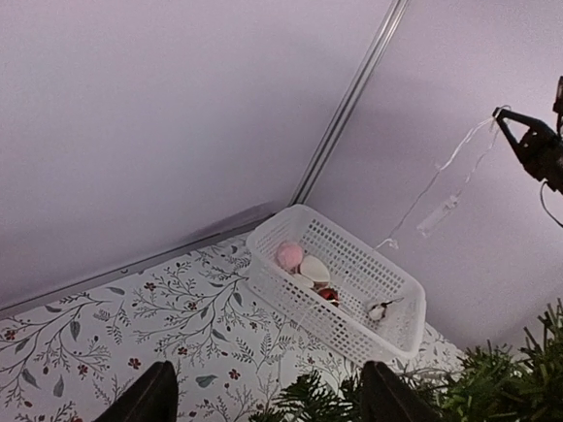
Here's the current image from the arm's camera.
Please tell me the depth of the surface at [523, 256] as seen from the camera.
The surface at [523, 256] appears at a camera distance of 25.9 inches.

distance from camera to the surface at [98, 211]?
The surface at [98, 211] lies at roughly 16.0 inches from the camera.

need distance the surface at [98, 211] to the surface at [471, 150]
Taking depth into account, the surface at [98, 211] and the surface at [471, 150] are 30.3 inches apart.

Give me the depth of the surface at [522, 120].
The estimated depth of the surface at [522, 120] from the camera is 14.0 inches.

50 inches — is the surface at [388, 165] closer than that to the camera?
Yes.

